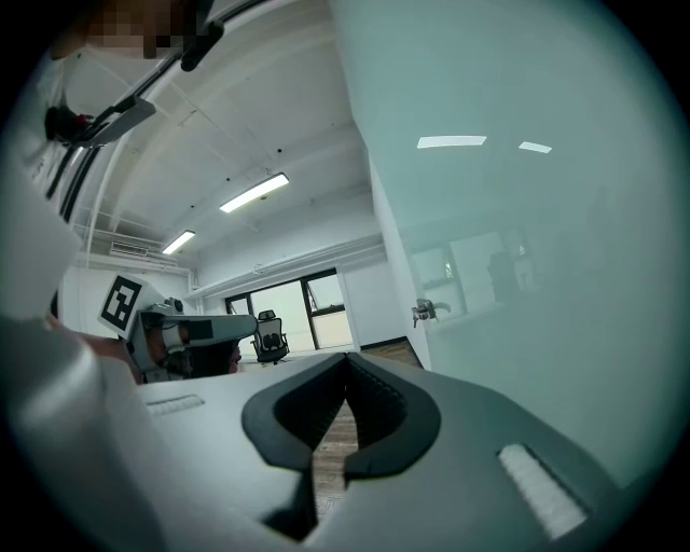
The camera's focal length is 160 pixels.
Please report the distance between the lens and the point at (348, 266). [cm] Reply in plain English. The point at (348, 266) sits 305.0 cm from the camera.
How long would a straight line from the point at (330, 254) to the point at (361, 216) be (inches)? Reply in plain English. The Euclidean distance from the point at (330, 254) to the point at (361, 216) measures 37.4 in.
